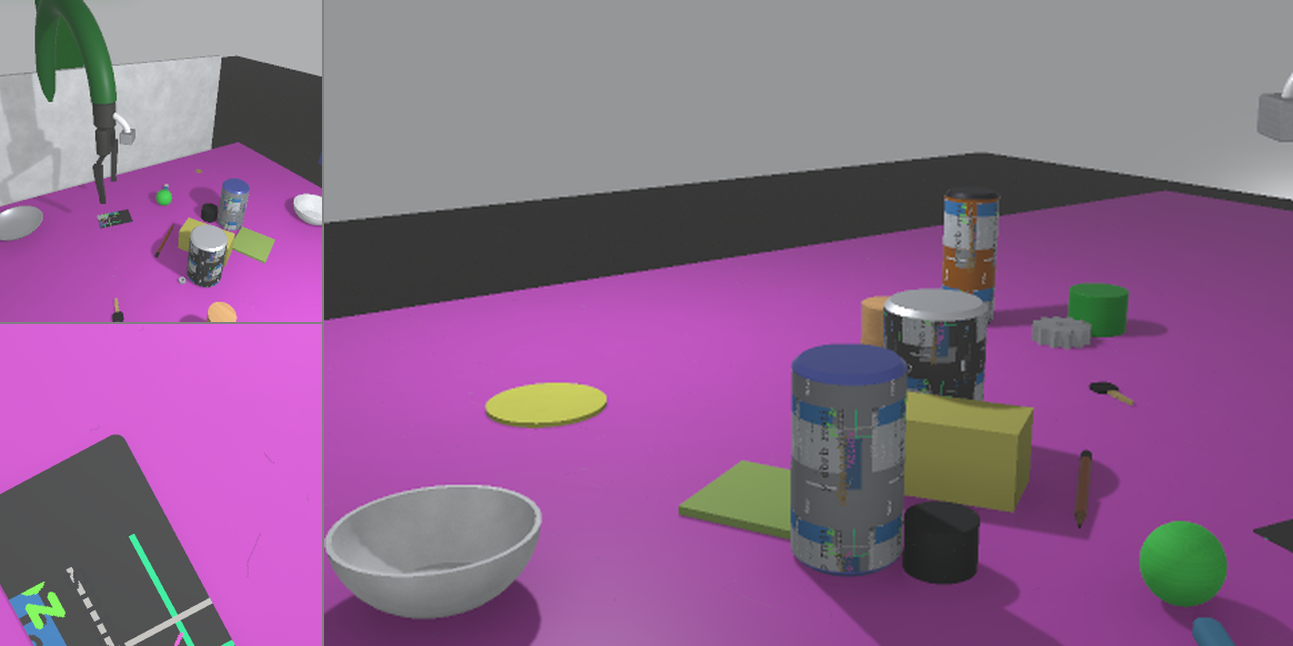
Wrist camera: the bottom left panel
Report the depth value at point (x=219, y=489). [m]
Approximately 0.240 m.
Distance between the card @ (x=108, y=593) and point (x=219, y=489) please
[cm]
About 4.6 cm apart.
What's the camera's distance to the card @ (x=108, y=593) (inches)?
Maybe 9.5 in.
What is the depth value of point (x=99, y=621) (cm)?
That's 24.2 cm.
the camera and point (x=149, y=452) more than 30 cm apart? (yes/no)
no
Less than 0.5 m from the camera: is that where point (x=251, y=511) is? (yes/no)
yes
